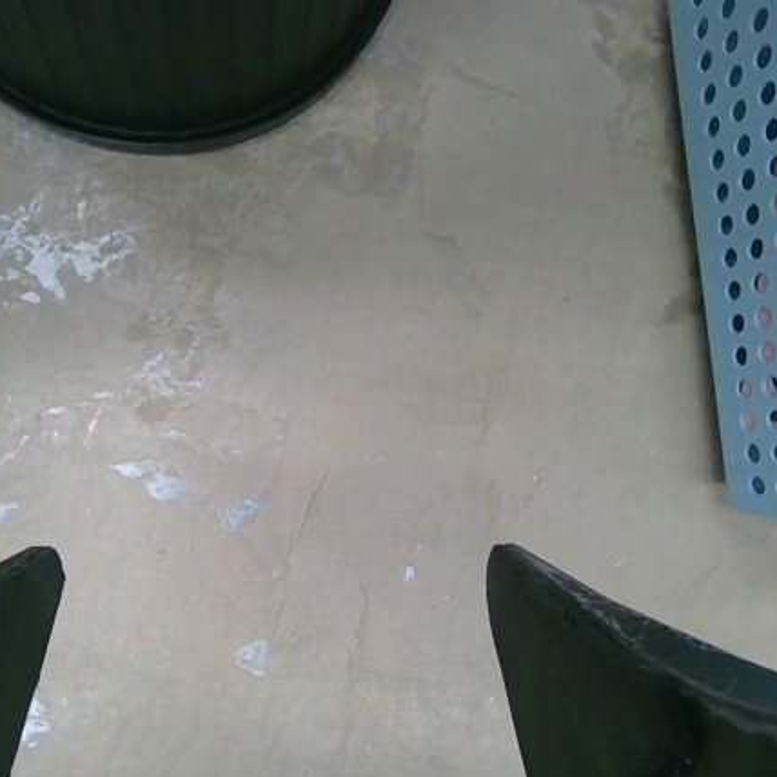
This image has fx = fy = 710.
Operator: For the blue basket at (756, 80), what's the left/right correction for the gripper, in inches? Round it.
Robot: 8 right
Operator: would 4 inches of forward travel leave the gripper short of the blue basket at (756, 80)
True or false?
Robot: True
